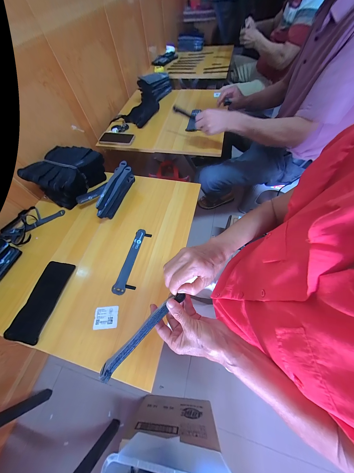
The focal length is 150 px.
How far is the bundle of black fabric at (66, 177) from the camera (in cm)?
56.0
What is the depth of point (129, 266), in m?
0.443
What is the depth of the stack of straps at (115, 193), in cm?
52.1
